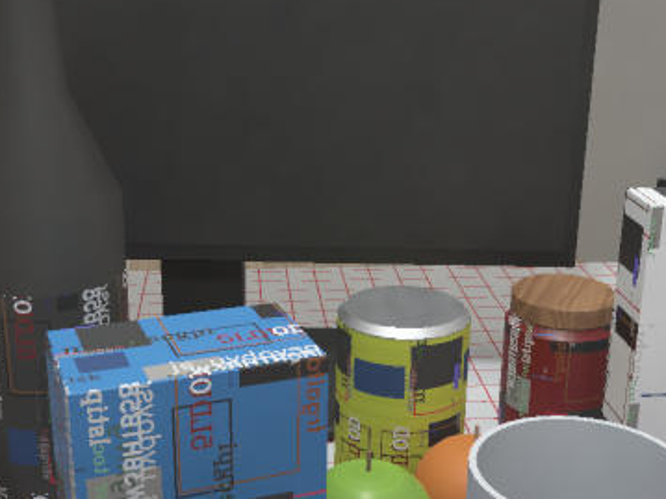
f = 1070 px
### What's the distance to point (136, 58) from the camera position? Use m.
0.673

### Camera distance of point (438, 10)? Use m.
0.660

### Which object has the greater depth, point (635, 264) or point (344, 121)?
point (344, 121)

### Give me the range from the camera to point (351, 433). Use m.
0.584

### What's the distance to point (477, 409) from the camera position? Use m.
0.712

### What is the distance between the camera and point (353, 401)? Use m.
0.578

